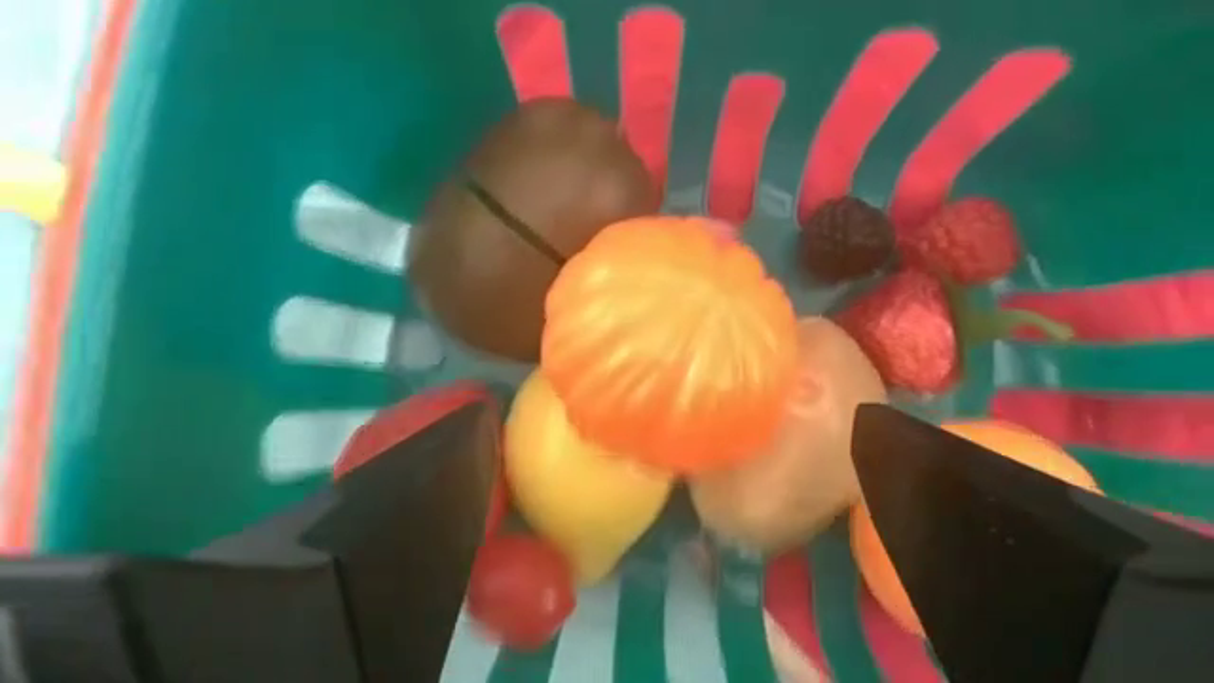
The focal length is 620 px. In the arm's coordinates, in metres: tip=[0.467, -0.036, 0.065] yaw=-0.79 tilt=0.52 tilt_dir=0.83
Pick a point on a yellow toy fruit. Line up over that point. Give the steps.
Yellow toy fruit: at (592, 496)
Where the gripper would land: (665, 443)
Error right in the picture ≈ -0.013 m
Error up in the picture ≈ -0.011 m
Picture right, in the arm's axes = (cos(yaw), sin(yaw)) = (cos(-0.79), sin(-0.79)) = (0.704, -0.710)
Picture up, in the arm's axes = (-sin(yaw), cos(yaw)) = (0.710, 0.704)
Move = error right · picture right + error up · picture up = -0.013 · (0.704, -0.710) + (-0.011) · (0.710, 0.704) = (-0.017, 0.001) m
Target = tip + move = (0.467, -0.036) + (-0.017, 0.001) = (0.450, -0.035) m
Distance to move = √((-0.017)² + 0.001²) = 0.017 m
Lined up already (within 0.02 m)? 0.017 < 0.02, so yes
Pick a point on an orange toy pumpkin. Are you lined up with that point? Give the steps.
Orange toy pumpkin: at (668, 348)
Where the gripper would land: (665, 443)
Error right in the picture ≈ 0.001 m
Error up in the picture ≈ 0.016 m
Picture right, in the arm's axes = (cos(yaw), sin(yaw)) = (cos(-0.79), sin(-0.79)) = (0.704, -0.710)
Picture up, in the arm's axes = (-sin(yaw), cos(yaw)) = (0.710, 0.704)
Move = error right · picture right + error up · picture up = 0.001 · (0.704, -0.710) + 0.016 · (0.710, 0.704) = (0.012, 0.011) m
Target = tip + move = (0.467, -0.036) + (0.012, 0.011) = (0.479, -0.025) m
Distance to move = √(0.012² + 0.011²) = 0.016 m
Lined up (within 0.02 m)? 0.016 < 0.02, so yes
